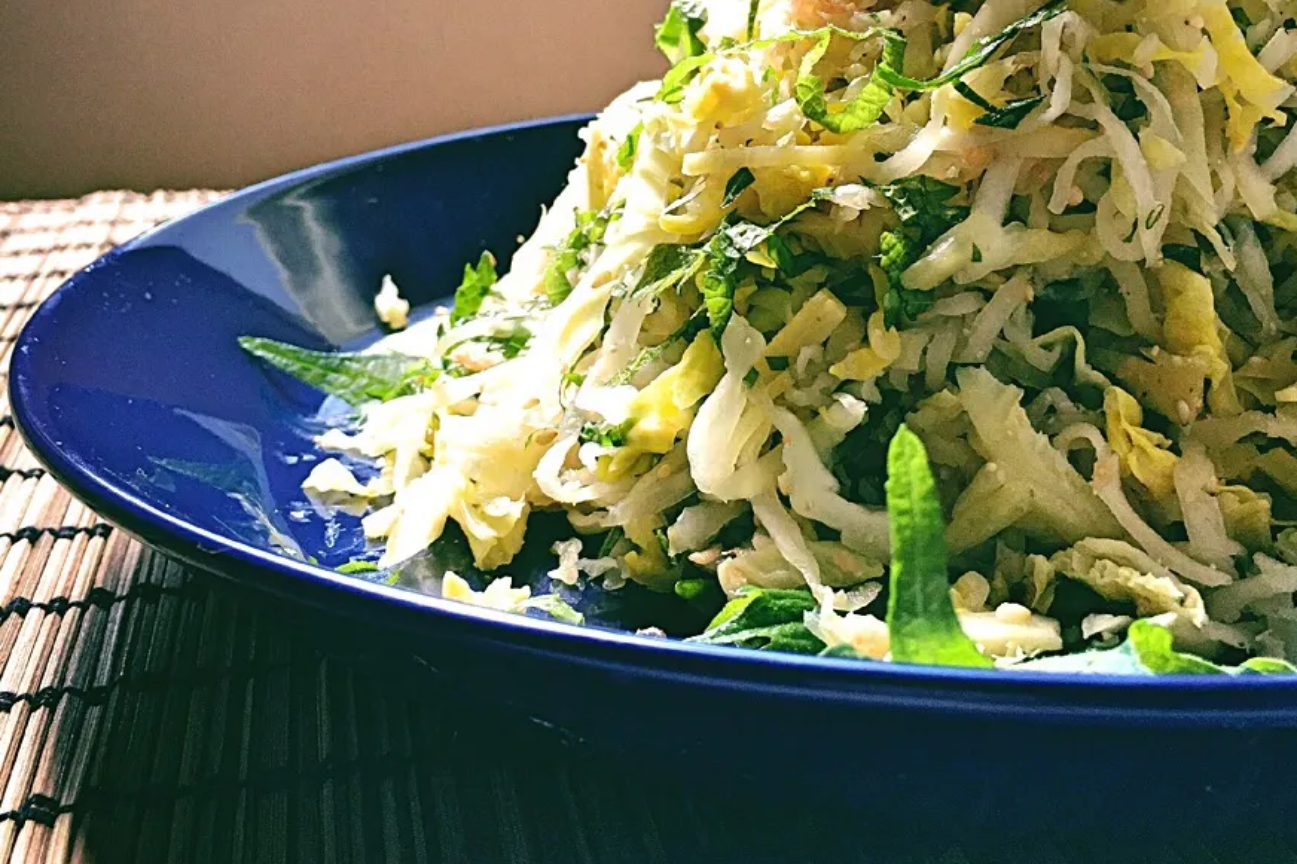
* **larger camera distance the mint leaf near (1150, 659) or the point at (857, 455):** the point at (857, 455)
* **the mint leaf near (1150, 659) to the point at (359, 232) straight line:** 22.8 cm
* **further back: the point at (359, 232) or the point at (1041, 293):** the point at (359, 232)
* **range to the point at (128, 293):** 37.9 cm
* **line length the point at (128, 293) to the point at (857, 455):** 14.1 cm
